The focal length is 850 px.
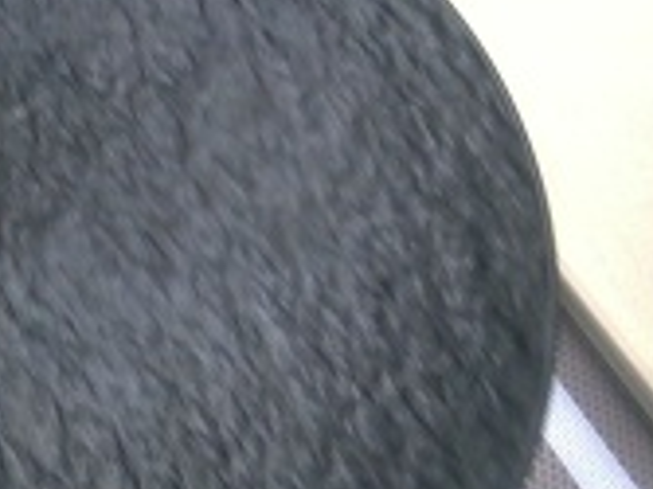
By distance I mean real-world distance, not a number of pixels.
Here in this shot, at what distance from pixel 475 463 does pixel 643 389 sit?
0.051m

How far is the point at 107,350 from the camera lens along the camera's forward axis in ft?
0.547

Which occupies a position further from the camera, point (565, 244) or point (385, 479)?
point (565, 244)

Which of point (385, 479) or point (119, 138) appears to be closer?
point (385, 479)

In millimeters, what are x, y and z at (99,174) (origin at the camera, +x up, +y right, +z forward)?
(15, -49, 180)

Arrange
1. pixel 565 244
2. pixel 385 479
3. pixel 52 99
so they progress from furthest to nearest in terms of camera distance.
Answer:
1. pixel 565 244
2. pixel 52 99
3. pixel 385 479

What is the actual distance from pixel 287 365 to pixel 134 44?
3.19 inches

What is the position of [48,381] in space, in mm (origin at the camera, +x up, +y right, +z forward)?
(-27, -55, 162)

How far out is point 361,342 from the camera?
174mm

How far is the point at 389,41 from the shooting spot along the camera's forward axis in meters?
0.196

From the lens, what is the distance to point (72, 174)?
0.588 ft

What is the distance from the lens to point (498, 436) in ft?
0.548

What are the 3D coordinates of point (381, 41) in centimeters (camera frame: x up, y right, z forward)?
(4.6, 1.2, 19.6)

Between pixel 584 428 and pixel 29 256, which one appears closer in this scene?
pixel 29 256

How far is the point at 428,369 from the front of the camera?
172 millimetres

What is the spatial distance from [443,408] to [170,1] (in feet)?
0.357

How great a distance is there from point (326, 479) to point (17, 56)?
0.113 meters

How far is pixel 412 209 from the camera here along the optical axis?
185mm

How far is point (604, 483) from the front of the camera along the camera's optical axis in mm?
192

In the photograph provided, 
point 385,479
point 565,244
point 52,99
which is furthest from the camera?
point 565,244

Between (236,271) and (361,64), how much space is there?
56 millimetres

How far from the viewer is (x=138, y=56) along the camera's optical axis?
0.623ft
